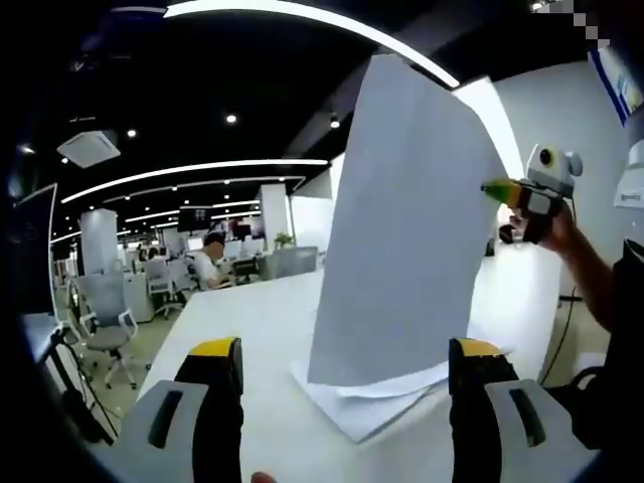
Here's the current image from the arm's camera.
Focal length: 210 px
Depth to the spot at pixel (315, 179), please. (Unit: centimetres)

573.6cm.

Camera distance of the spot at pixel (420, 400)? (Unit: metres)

0.205m.

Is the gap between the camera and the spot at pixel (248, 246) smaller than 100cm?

No.

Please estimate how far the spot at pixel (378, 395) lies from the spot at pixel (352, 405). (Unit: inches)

1.5in.

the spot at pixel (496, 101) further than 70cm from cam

Yes.

